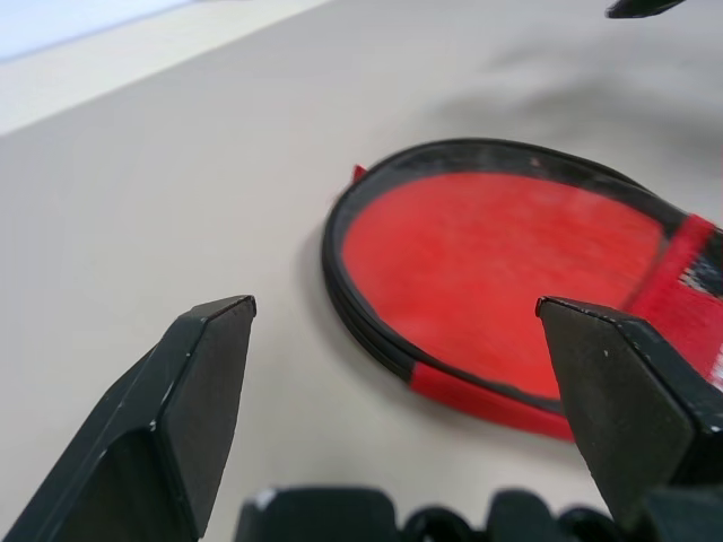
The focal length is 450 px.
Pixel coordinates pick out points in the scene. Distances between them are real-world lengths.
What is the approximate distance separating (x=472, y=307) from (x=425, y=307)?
0.071ft

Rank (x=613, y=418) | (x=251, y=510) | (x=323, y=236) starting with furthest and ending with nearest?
(x=323, y=236) > (x=613, y=418) > (x=251, y=510)

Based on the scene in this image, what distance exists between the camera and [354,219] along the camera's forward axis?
9.54 inches

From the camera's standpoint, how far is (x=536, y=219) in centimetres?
24.7

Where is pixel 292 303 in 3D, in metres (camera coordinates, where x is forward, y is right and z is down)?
(0.224, -0.038, 0.016)

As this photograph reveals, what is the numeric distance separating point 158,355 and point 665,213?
0.856 ft

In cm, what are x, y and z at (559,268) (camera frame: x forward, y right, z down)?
(22.2, 9.5, -0.2)

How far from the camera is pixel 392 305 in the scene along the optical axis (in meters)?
0.198

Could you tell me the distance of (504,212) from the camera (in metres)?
0.251

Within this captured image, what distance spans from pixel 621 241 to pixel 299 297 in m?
0.170

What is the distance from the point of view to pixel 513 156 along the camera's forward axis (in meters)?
0.282

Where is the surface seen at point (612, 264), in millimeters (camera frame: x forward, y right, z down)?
(223, 123, -3)

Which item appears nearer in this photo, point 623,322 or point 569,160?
point 623,322

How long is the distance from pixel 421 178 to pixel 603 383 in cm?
20.9

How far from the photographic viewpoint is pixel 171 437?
2.37 inches

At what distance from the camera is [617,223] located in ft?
0.793

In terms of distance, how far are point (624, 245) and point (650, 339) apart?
18.2 centimetres

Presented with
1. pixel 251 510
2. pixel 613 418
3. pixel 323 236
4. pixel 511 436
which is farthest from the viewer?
pixel 323 236

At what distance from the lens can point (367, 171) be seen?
0.884 feet

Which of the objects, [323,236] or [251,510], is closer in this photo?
[251,510]

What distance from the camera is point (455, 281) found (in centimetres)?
21.3

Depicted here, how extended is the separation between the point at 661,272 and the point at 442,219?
0.357ft

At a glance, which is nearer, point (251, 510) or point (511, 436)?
point (251, 510)
